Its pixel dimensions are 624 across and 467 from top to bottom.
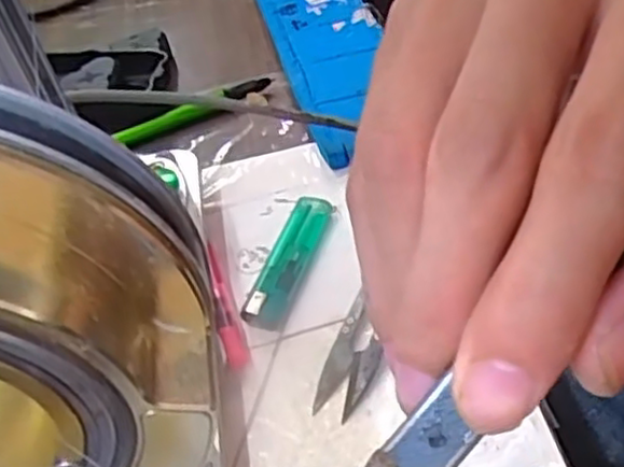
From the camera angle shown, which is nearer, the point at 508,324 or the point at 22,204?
the point at 508,324

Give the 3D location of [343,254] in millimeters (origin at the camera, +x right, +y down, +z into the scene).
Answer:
(17, 10, 376)

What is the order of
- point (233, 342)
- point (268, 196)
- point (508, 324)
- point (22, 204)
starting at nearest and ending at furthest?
point (508, 324), point (22, 204), point (233, 342), point (268, 196)

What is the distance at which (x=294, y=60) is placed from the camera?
1.574 ft

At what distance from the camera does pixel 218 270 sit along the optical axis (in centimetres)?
37.6

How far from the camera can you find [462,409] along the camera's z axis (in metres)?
0.12

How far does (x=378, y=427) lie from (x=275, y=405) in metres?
0.04

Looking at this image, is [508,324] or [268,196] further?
[268,196]

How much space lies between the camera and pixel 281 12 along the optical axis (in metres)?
0.53

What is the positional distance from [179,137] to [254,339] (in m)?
0.17

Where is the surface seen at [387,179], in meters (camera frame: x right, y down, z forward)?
(0.014, -0.010, 0.130)

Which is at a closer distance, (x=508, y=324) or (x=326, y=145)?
(x=508, y=324)

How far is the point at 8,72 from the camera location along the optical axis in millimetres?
322

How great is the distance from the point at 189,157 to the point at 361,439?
19.0cm

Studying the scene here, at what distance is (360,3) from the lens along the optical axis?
1.707 feet

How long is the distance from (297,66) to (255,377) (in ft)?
0.74

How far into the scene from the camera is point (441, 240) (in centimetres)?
12.1

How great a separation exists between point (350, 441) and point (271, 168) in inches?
7.16

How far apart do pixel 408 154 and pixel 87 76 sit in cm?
39.4

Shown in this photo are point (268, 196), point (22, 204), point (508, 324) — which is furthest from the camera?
point (268, 196)

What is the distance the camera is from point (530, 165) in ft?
0.38

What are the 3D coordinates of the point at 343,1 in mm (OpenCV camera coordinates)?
(23, -165, 526)

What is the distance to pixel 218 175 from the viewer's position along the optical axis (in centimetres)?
43.2
